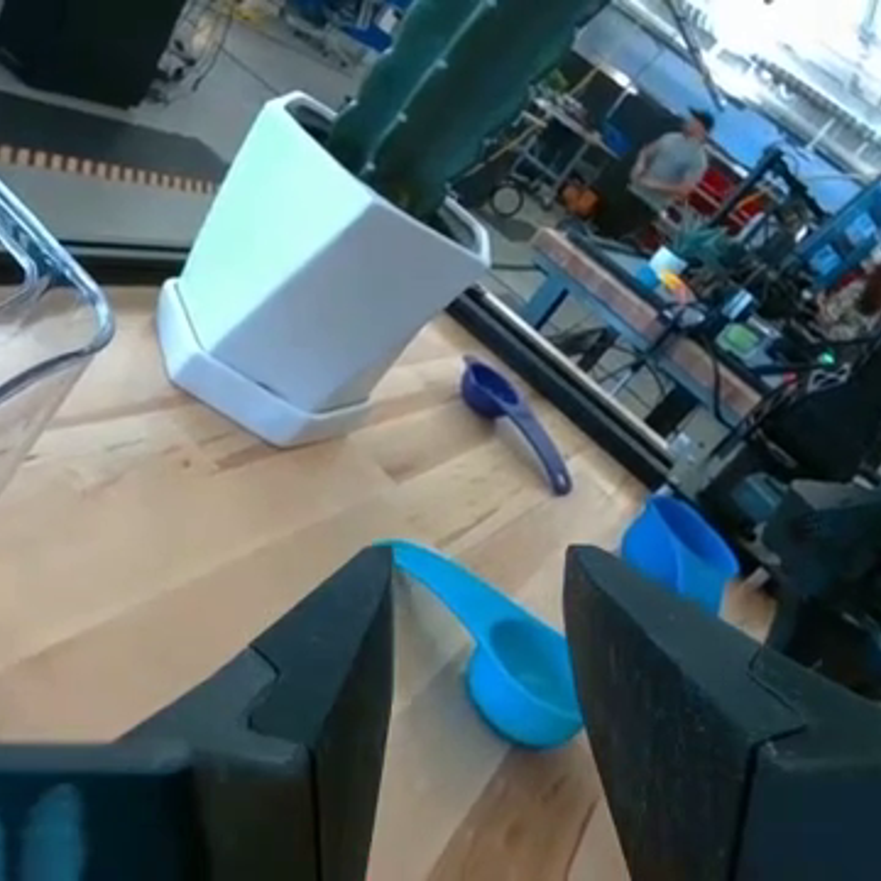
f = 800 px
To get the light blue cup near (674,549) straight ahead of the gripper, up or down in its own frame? down
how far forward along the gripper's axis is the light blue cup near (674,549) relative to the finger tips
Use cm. 37.0
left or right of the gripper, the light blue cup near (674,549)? right
